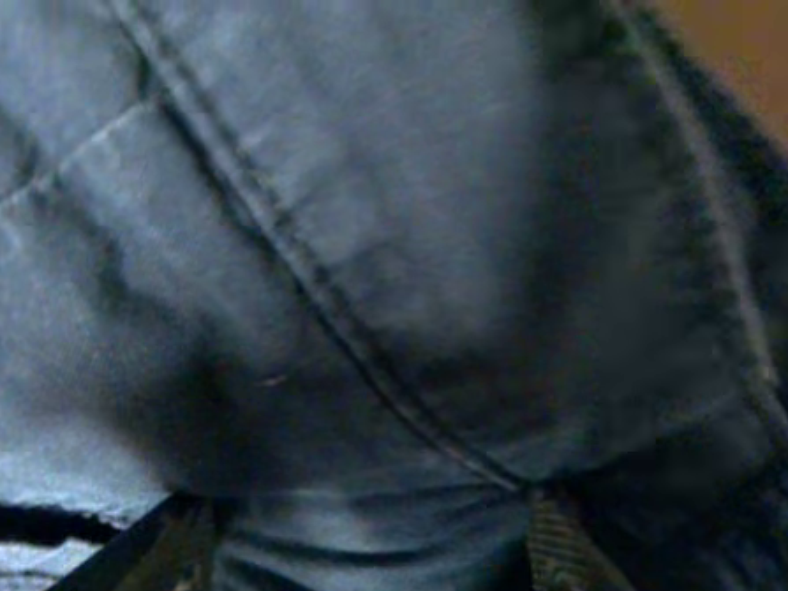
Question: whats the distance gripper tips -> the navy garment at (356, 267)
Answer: Roughly 4.4 centimeters

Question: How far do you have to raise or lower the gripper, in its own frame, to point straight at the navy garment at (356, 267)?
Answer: Up 4.3 centimeters

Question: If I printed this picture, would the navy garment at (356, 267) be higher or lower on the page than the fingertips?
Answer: Higher

